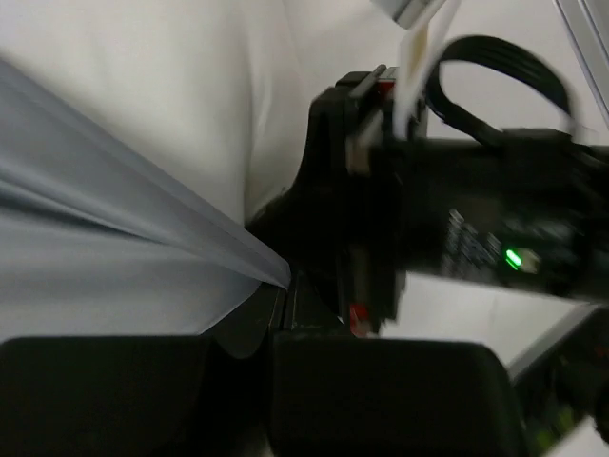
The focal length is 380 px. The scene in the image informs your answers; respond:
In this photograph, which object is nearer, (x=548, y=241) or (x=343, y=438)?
(x=343, y=438)

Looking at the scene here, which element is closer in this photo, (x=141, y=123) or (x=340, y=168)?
(x=340, y=168)

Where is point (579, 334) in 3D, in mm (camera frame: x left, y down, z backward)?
(-327, 123, -436)

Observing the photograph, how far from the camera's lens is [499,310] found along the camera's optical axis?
16.42 inches

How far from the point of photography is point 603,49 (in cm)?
42.7

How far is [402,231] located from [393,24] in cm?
30.0

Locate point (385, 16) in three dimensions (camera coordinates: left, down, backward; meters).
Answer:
(-0.078, -0.206, -0.353)

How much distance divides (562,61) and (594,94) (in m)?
0.063

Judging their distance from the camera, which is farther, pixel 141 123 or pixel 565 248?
pixel 141 123

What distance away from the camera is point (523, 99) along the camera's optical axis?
1.324ft

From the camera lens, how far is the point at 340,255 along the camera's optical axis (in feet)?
0.491

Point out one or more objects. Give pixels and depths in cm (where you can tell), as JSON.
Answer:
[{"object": "pillow", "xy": [172, 86]}, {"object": "green light", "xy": [514, 256], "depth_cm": 12.5}, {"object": "pillowcase", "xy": [114, 238]}]

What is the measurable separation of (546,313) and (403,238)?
1.283 ft

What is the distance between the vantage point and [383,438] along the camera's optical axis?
28 millimetres

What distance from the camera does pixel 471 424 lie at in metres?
0.028

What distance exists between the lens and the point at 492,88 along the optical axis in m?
0.392

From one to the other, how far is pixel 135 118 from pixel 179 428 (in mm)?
285

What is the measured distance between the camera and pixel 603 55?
427 mm
